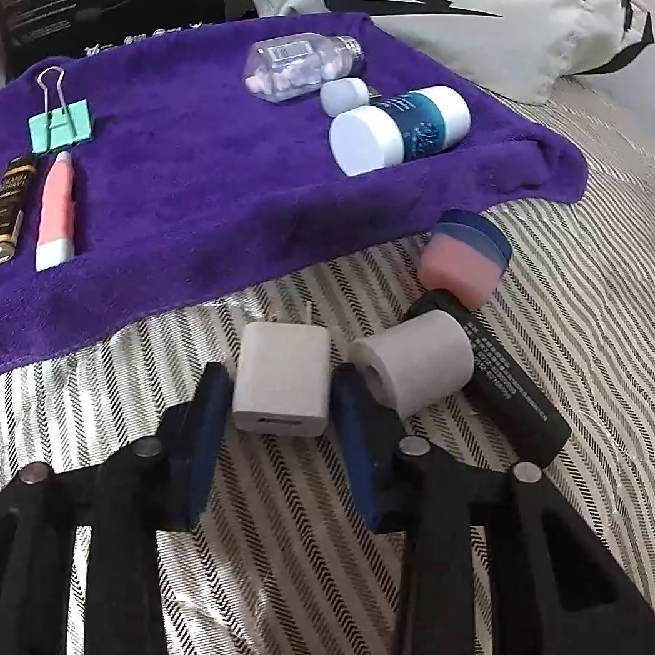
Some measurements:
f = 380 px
Because of the plush purple towel at (192, 193), which side of the frame is the safe lane, right or left? Format: JSON Answer: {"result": "right"}
Would the mint-green metal binder clip appear on the right or left if this photo were shown unmirrored? Format: JSON Answer: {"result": "left"}
Suppose the camera were aimed squarely at the mint-green metal binder clip. Which way, right or left, should it pan to center the round pink-and-blue jar? Format: JSON Answer: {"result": "right"}
Which direction, left or right, would you tug the round pink-and-blue jar to get it farther from the middle of the image? Format: JSON Answer: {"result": "right"}
To reach the plush purple towel at (192, 193) from the image centre, should the gripper move away from or towards the image's left edge? Format: JSON Answer: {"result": "towards"}
